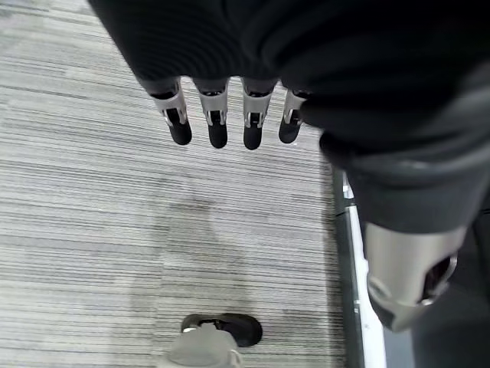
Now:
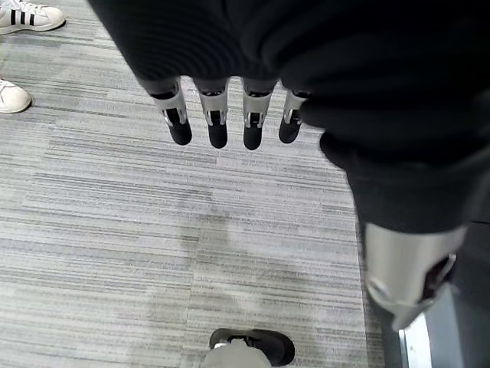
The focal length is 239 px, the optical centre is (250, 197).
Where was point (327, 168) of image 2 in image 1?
[296, 158]
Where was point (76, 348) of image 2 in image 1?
[43, 340]
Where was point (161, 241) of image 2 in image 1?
[130, 230]
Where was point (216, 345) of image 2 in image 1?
[185, 329]
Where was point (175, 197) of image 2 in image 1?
[144, 185]
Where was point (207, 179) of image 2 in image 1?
[178, 167]
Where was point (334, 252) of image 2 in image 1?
[302, 239]
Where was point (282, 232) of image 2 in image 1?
[252, 221]
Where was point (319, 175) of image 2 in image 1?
[289, 165]
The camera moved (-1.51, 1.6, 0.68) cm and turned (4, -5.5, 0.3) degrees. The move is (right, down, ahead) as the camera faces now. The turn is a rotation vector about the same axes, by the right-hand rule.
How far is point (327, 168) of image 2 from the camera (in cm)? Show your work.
In image 1: (296, 158)
Lens distortion: small
Corrected for the turn = (296, 158) rotated by (-4, 5.5, -0.3) degrees = (320, 174)
Disparity in x = 320 - 327 = -7 px, too small to triangulate
Depth by eye ≈ 71.9 cm
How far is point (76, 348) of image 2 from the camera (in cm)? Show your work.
In image 1: (43, 340)
Lens distortion: small
Corrected for the turn = (43, 340) rotated by (-4, 5.5, -0.3) degrees = (73, 353)
Disparity in y = 353 - 348 = 5 px, too small to triangulate
Depth by eye ≈ 51.7 cm
